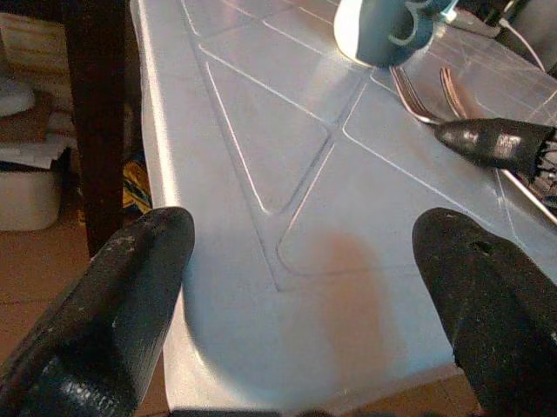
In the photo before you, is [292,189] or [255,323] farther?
[292,189]

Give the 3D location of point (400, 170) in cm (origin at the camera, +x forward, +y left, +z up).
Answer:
(19.7, -6.6, 2.1)

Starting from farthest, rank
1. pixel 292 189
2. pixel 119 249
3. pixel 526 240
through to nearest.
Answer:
pixel 526 240 > pixel 292 189 > pixel 119 249

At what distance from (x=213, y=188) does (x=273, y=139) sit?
0.052m

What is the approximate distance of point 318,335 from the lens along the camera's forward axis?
104 mm

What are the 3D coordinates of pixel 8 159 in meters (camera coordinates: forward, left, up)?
(0.668, 0.521, 0.093)

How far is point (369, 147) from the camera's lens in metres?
0.203

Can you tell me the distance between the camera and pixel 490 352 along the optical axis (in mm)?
68

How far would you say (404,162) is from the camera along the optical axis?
0.671ft

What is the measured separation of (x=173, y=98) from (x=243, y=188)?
0.069 m

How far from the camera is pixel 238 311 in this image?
0.101 m

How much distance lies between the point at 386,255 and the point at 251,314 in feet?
0.209

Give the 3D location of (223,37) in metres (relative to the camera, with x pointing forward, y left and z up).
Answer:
(0.246, 0.041, 0.119)

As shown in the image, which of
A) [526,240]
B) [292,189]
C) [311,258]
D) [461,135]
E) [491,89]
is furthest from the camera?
[491,89]

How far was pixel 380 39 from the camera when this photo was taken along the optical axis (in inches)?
11.02

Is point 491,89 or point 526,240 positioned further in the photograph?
point 491,89

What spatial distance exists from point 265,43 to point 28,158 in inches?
25.29

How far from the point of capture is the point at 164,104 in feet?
0.552

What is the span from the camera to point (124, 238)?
0.076 m

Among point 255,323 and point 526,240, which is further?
point 526,240

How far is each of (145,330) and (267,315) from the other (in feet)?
0.133

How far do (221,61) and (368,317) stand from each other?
17.7 cm

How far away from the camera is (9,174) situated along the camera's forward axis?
0.679 m
